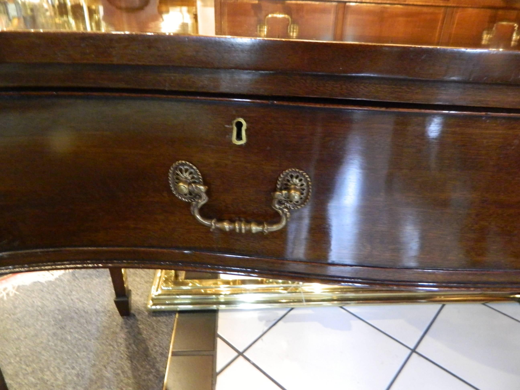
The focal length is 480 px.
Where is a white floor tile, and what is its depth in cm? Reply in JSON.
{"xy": [398, 320], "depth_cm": 107.7}
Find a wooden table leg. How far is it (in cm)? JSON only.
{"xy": [121, 291], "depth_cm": 104.4}
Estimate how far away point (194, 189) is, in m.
0.572
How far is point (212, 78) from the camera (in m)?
0.532
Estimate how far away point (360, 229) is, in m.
0.592
